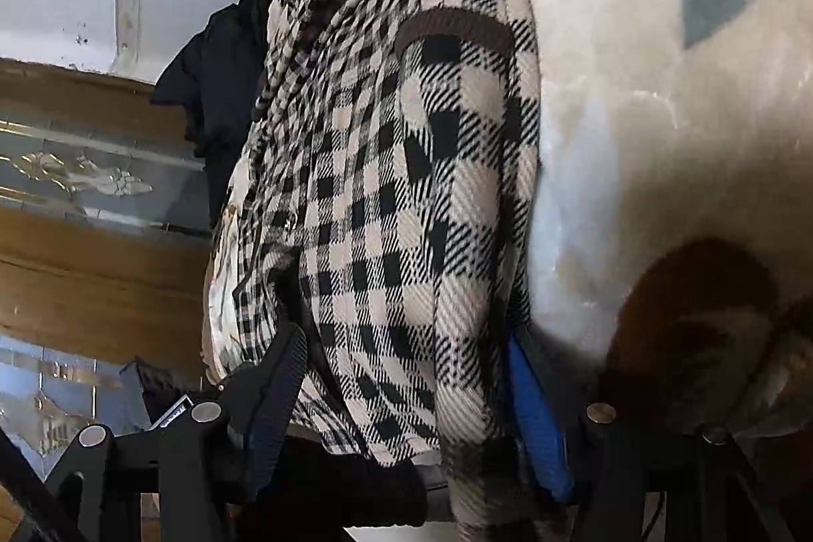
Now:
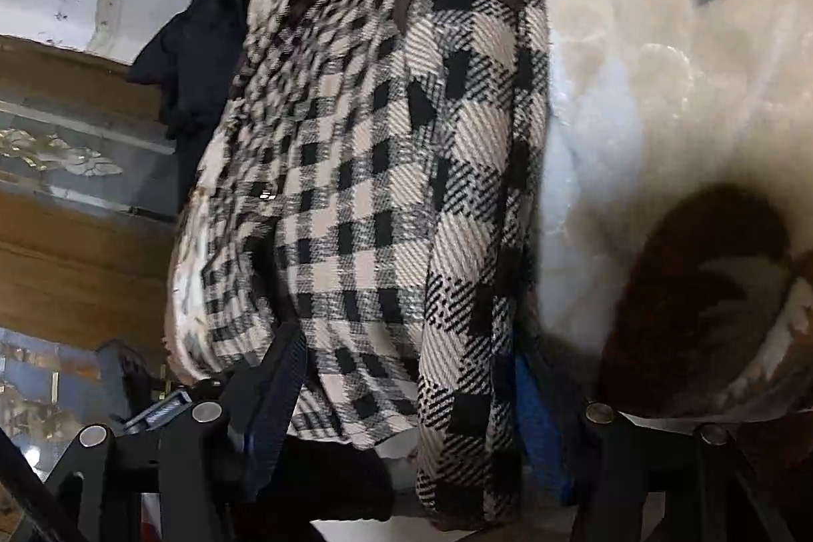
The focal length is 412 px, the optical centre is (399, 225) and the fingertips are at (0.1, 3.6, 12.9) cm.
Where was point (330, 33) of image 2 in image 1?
[341, 61]
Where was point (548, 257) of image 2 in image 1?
[541, 302]
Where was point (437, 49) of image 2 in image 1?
[426, 108]
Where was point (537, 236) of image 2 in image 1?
[528, 283]
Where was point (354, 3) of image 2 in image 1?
[362, 30]
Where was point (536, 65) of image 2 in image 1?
[525, 115]
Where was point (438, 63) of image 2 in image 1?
[428, 124]
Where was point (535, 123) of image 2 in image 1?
[521, 176]
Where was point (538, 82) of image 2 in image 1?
[527, 133]
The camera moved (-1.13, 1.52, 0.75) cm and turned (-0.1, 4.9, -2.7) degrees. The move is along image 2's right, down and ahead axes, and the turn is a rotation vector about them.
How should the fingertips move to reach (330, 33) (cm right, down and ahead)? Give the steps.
Same point in image 1: (341, 61)
Lens distortion: too large to triangulate
Depth ≈ 27.5 cm
Right of the camera ≈ -5.0 cm
Down from the camera ≈ -14.1 cm
Offset = (right, down, depth) - fingertips = (-5.0, -14.1, 27.5) - (0.1, 3.6, 12.9) = (-5.1, -17.7, 14.6) cm
Between the fingers? no
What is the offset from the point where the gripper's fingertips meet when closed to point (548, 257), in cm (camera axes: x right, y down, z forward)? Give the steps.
Same point in image 1: (541, 302)
Lens distortion: small
Without the rotation = (541, 302) rotated by (0.1, -4.9, 2.7) degrees = (499, 305)
Disparity in x = 499 - 548 = -49 px
Pixels from centre = 499 - 399 = 100 px
Depth = (focal length * move right - pixels from centre * move ahead) / disparity = (412 * (-1.13) - 100 * 0.75) / (-49) = (-465.56 - 75) / (-49) = -540.56 / (-49) = 11.0 cm
Right of the camera ≈ 4.2 cm
Down from the camera ≈ 0.9 cm
Offset = (right, down, depth) - fingertips = (4.2, 0.9, 11.0) - (0.1, 3.6, 12.9) = (4.1, -2.7, -1.9) cm
Between the fingers? no
